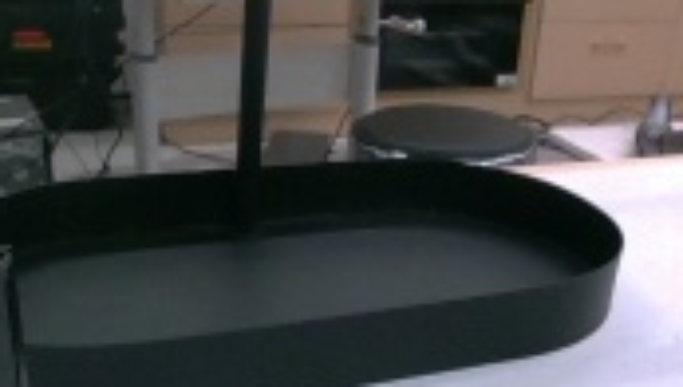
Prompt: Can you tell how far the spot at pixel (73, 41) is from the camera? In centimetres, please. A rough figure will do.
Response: 283cm, roughly.

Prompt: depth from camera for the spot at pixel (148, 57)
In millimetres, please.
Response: Depth: 1908mm.

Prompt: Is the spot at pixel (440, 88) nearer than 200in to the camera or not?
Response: yes

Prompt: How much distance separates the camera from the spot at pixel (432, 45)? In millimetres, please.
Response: It's 3129mm away.

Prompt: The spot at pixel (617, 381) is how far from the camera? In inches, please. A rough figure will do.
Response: Estimated at 12in.

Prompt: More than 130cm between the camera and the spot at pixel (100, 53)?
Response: yes

